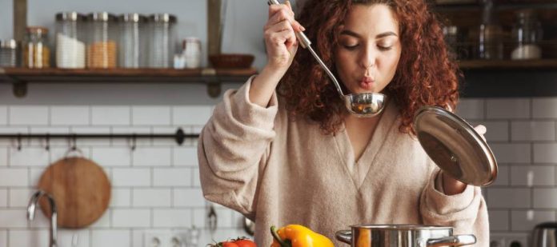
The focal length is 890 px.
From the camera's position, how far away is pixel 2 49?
407 centimetres

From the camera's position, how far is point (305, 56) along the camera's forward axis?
211cm

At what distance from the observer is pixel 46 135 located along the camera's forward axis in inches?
164

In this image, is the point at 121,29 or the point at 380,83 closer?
the point at 380,83

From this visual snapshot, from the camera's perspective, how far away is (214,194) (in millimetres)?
1987

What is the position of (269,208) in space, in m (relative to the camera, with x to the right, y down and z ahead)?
(-0.02, 0.20, 2.05)

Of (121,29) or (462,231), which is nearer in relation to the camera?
(462,231)

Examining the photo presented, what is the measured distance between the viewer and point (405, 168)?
205cm

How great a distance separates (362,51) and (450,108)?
0.31 m

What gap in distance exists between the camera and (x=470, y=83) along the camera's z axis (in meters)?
4.15

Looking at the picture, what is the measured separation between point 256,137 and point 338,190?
0.28m

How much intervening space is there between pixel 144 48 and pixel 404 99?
87.1 inches

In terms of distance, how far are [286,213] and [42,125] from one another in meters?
2.40

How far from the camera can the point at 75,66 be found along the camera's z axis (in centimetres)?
402

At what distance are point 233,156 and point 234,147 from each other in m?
0.02

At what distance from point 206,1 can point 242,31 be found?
225 millimetres

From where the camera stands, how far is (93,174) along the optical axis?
4180 mm

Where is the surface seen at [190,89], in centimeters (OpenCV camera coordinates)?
(-42, -16, 425)

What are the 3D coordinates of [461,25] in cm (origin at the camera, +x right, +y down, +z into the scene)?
(83, -45, 403)

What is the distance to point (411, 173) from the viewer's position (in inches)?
80.7

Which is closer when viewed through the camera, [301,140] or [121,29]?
[301,140]
